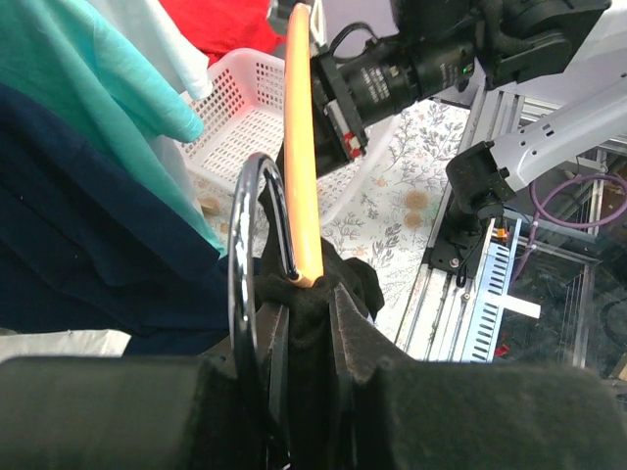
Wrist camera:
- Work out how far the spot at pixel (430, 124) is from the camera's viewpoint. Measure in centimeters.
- The depth is 72.4 cm.
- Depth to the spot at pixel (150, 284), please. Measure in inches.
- Close to 19.9 in.
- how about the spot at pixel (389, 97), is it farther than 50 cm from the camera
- nope
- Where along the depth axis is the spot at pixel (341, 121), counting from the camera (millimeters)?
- 311 mm.
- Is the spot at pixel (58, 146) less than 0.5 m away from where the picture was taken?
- yep
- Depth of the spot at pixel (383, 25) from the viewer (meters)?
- 0.728 m or so.
